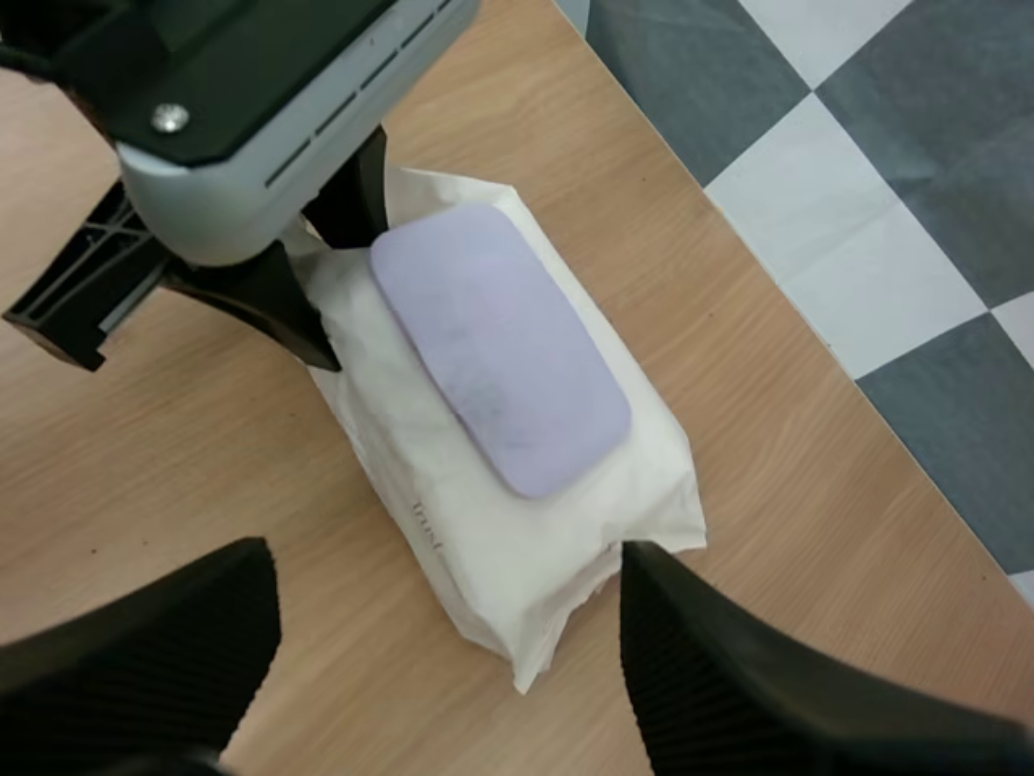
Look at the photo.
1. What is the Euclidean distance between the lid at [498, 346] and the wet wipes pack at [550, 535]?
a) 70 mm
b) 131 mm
a)
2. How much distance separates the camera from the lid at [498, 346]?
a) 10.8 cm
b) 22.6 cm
b)
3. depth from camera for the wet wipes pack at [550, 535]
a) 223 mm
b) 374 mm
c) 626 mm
a)
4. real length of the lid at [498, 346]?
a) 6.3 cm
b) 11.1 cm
b)
